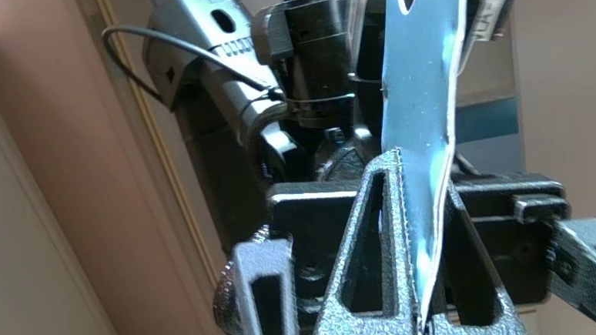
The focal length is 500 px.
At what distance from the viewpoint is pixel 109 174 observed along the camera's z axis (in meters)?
1.399

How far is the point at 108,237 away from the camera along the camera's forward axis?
4.840ft

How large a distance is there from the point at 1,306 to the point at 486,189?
139.7 cm

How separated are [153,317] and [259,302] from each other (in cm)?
152.3

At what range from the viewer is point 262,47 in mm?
258

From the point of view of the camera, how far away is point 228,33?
384 mm

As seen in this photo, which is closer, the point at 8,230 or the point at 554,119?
the point at 554,119

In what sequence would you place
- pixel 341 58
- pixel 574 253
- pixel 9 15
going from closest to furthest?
pixel 574 253
pixel 341 58
pixel 9 15

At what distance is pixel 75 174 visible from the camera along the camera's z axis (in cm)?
141.6

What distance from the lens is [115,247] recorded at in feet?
4.869

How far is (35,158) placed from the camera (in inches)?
56.13

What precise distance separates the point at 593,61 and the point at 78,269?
1419 millimetres

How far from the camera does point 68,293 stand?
57.47 inches

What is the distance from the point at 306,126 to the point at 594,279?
16.3cm

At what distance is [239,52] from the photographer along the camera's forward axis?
0.371 meters

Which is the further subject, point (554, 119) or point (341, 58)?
point (554, 119)

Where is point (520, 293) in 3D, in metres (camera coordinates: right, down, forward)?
(0.087, 0.049, 0.185)

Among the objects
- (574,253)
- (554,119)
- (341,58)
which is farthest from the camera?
(554,119)

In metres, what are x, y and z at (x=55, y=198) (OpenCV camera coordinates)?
(-0.662, 0.087, 1.454)

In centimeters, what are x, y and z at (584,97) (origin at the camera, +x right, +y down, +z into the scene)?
(41.8, -10.3, 68.8)

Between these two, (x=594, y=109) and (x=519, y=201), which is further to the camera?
(x=594, y=109)

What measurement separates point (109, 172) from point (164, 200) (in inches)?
6.15

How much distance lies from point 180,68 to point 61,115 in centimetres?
112.5
